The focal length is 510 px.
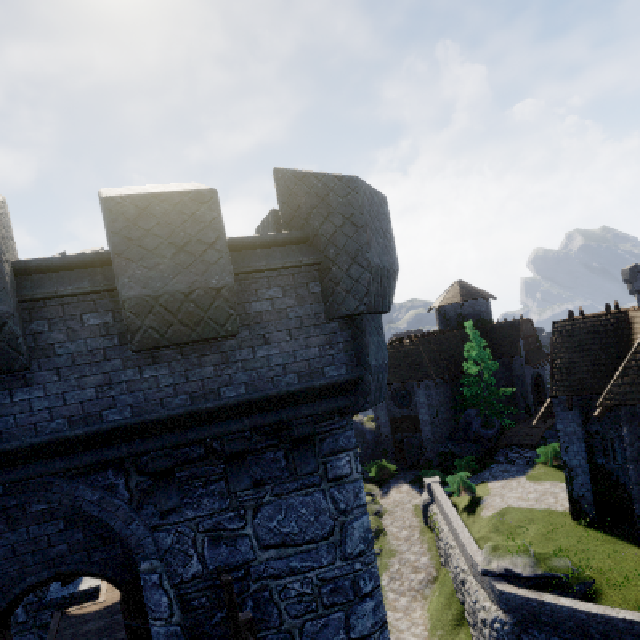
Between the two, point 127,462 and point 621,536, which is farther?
point 621,536

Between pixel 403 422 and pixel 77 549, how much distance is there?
37.4 meters

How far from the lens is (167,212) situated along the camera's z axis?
6.19 meters

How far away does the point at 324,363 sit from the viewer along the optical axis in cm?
722

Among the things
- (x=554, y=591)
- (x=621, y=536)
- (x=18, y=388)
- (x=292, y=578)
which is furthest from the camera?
(x=621, y=536)

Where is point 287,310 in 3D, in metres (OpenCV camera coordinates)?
(-0.46, -0.11, 7.12)

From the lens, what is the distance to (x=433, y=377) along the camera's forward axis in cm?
4008

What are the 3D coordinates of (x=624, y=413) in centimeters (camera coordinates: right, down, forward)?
(1128, 354, 1953)

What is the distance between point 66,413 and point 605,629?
1805 cm

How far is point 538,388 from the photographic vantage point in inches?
2036

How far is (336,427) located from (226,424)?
1.79 m

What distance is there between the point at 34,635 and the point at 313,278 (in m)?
12.8

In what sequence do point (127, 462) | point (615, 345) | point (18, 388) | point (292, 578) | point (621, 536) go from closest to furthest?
point (18, 388), point (127, 462), point (292, 578), point (621, 536), point (615, 345)

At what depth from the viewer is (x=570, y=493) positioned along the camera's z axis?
76.7 ft

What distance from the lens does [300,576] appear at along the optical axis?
721 centimetres

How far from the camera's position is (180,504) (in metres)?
6.55

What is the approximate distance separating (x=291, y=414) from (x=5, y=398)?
3539 mm

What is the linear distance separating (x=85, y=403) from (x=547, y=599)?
1781 centimetres

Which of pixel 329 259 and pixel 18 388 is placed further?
pixel 329 259

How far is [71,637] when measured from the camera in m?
10.4

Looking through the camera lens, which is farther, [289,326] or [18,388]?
[289,326]

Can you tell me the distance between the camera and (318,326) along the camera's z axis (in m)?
7.25

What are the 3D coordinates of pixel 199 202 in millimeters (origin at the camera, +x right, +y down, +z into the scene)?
(-1475, -1395, 6345)
